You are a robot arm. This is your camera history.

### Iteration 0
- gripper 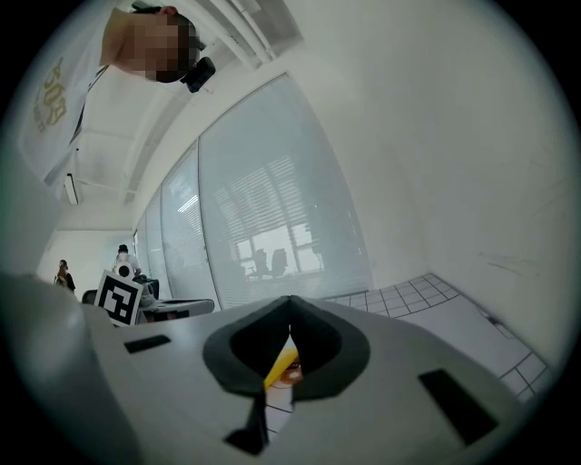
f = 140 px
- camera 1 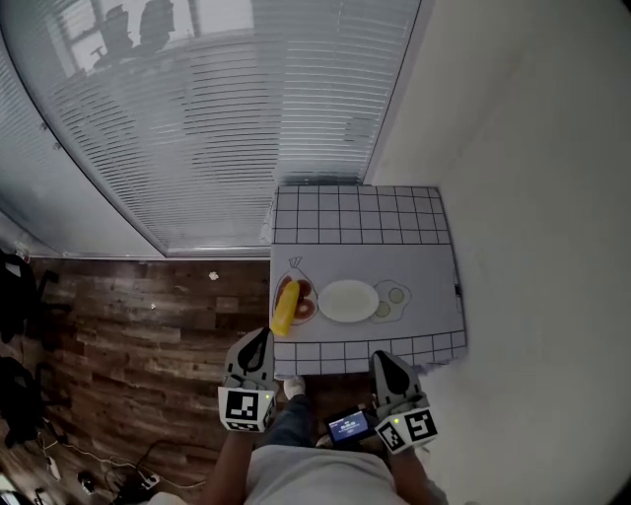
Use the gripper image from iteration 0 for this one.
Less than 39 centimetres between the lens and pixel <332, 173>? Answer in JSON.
{"result": false}

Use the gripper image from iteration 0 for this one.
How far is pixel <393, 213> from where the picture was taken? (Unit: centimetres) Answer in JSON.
{"result_cm": 51.8}


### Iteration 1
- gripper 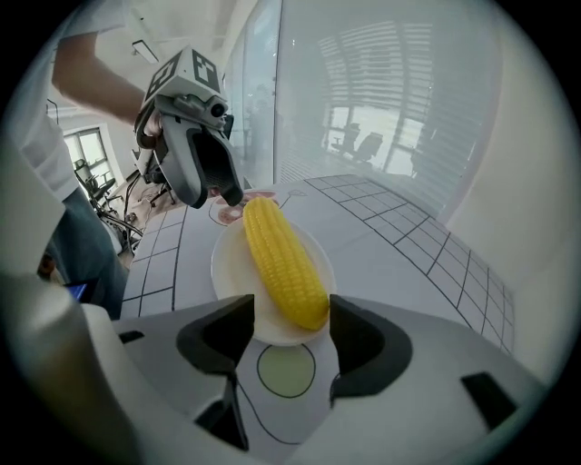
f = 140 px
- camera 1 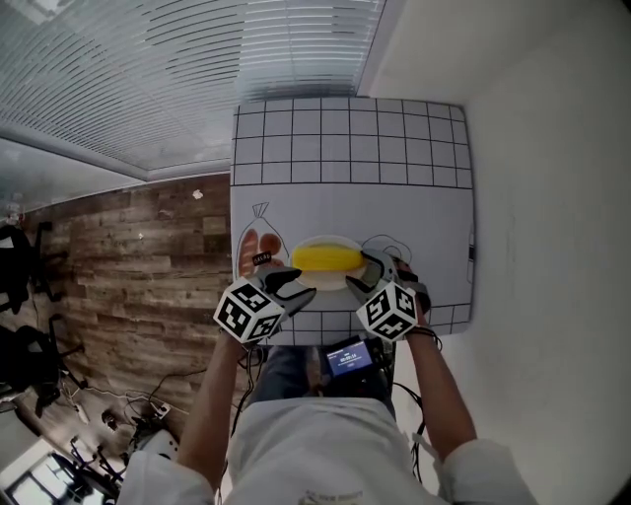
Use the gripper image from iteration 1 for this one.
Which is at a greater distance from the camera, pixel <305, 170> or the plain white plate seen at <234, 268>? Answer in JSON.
{"result": "pixel <305, 170>"}

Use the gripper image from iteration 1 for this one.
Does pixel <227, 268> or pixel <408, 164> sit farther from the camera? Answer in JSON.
{"result": "pixel <408, 164>"}

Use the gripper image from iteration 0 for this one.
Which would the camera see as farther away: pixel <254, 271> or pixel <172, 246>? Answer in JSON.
{"result": "pixel <172, 246>"}

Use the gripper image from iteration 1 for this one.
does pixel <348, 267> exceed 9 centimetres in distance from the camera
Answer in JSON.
{"result": true}

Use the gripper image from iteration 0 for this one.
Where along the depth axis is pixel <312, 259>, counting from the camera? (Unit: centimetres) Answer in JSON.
{"result_cm": 68.3}

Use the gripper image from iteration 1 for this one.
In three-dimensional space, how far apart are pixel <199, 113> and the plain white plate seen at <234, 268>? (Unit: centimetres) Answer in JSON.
{"result_cm": 18.0}

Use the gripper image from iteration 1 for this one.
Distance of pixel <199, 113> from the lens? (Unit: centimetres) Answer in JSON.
{"result_cm": 10.9}

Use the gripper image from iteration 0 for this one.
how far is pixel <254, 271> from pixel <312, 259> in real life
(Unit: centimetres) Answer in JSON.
{"result_cm": 38.2}

